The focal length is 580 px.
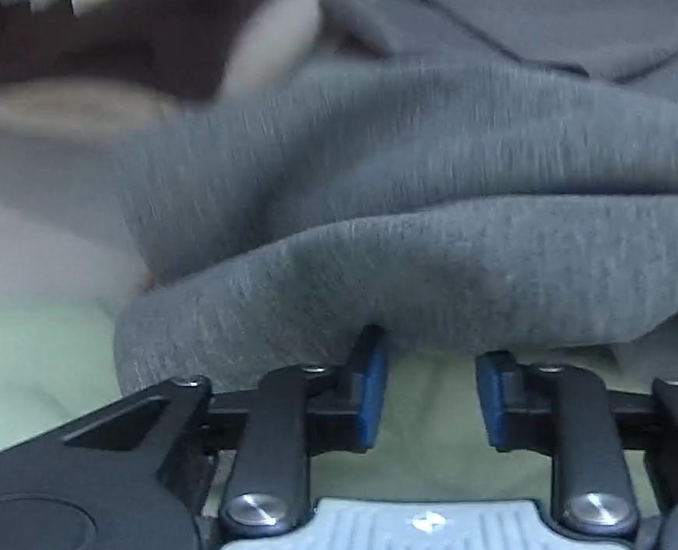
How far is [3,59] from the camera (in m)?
0.302

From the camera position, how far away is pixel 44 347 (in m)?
0.245

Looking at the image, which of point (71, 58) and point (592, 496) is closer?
point (592, 496)

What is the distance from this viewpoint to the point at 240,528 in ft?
0.227

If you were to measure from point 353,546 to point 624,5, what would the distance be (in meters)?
0.482

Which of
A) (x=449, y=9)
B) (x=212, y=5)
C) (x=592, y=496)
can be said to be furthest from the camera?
(x=449, y=9)

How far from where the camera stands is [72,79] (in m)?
0.306

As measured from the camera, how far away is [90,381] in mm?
232

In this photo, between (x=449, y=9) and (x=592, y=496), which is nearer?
(x=592, y=496)

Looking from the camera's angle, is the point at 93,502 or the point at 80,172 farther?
the point at 80,172

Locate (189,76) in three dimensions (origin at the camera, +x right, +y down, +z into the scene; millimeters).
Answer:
(-77, -96, 274)

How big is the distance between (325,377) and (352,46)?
328mm

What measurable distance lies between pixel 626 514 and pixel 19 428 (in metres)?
0.236

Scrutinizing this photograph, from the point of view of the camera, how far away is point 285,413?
94mm

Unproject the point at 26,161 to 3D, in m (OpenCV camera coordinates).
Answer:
(-0.213, -0.070, 0.350)

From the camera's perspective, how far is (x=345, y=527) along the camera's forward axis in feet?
0.230

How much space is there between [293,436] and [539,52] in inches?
13.59

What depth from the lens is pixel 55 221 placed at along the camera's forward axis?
0.310 meters

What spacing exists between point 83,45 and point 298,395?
25.9 centimetres

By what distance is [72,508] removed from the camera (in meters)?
0.071

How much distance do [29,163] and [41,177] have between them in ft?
0.078

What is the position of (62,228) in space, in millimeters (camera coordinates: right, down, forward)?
(-158, -23, 306)

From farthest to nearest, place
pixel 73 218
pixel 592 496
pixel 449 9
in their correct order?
pixel 449 9 > pixel 73 218 > pixel 592 496
